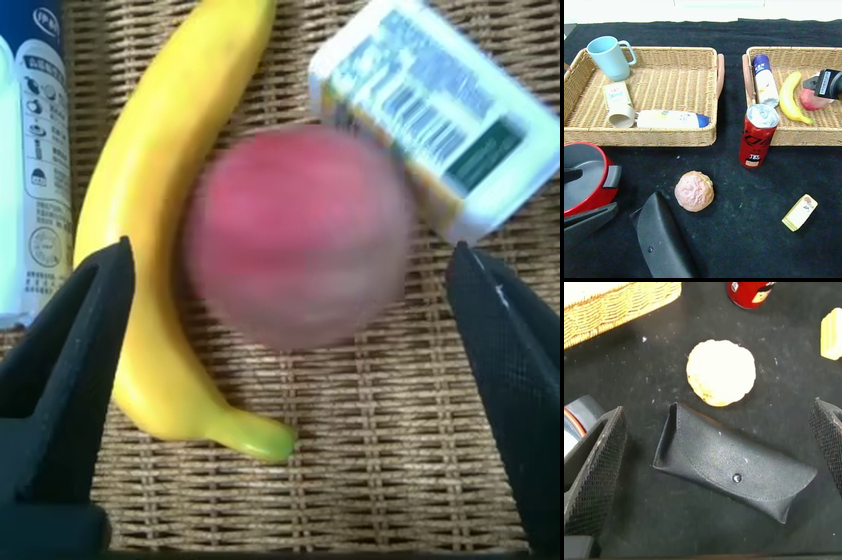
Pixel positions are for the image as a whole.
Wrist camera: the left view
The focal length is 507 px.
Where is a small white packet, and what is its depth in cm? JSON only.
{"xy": [441, 115], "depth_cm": 15.7}
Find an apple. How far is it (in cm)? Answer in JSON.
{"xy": [300, 234], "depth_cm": 13.3}
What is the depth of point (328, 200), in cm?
13.6
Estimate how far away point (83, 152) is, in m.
0.22
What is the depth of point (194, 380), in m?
0.18
